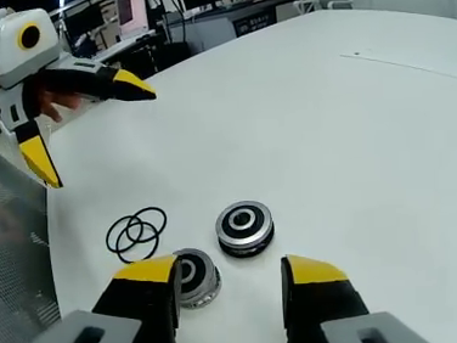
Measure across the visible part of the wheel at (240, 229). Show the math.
True size ≈ 4.2 cm
Edges: (215, 229), (274, 229)
Size in the image = 274 − 215 = 59 px
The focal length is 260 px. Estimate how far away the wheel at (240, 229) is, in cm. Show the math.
Distance = focal length × true size ÷ size in the image = 260 × 4.2 ÷ 59 = 18.5 cm
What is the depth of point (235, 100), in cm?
40.7
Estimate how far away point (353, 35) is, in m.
0.57
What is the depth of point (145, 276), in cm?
8.7
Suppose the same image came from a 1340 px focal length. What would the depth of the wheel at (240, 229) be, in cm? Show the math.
Distance = focal length × true size ÷ size in the image = 1340 × 4.2 ÷ 59 = 95.4 cm
